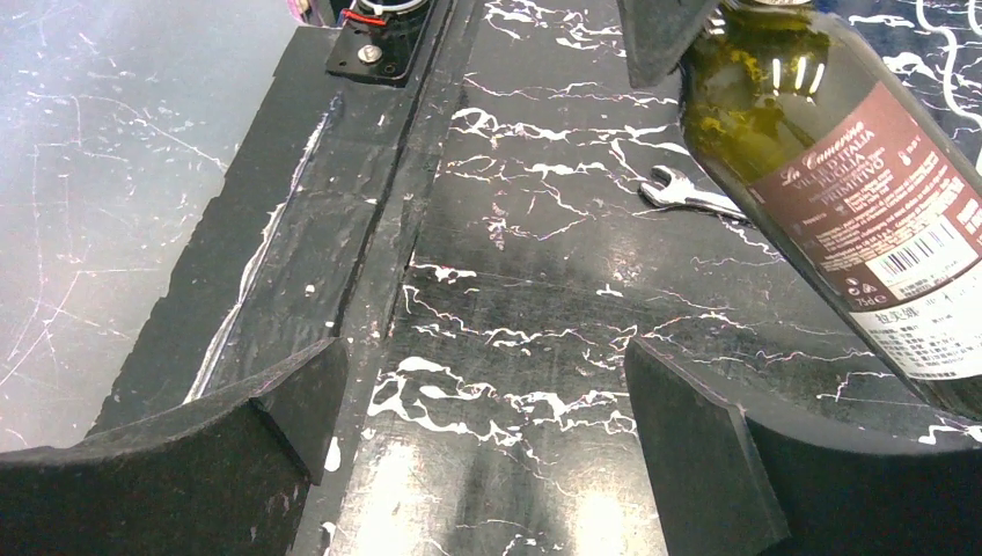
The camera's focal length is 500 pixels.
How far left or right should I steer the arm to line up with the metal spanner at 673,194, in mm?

131 mm right

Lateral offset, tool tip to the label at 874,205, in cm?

14.9 cm right

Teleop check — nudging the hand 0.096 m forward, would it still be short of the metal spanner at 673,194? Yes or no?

yes

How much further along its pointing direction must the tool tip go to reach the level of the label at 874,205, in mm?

around 61 mm

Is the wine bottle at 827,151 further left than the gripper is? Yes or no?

no

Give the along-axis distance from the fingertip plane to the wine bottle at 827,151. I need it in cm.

around 7.4 cm

